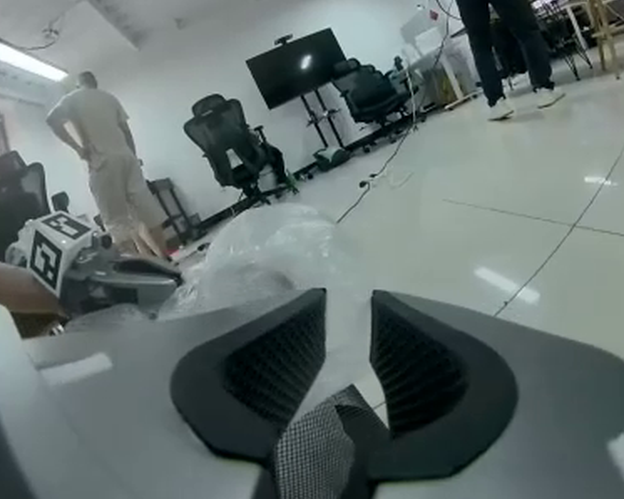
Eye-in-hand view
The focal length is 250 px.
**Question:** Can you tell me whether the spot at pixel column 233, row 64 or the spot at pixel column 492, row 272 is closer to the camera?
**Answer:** The spot at pixel column 492, row 272

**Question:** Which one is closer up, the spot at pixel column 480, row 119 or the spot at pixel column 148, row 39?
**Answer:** The spot at pixel column 480, row 119

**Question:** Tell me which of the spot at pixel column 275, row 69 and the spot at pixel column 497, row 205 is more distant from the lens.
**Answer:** The spot at pixel column 275, row 69

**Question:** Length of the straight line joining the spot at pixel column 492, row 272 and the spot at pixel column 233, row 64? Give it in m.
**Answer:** 3.74 m

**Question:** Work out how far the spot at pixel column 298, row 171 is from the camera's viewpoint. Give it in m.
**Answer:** 3.30 m

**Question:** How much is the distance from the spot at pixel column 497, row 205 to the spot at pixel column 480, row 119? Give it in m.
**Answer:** 1.32 m

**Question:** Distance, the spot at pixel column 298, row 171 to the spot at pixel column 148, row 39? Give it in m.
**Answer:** 2.97 m

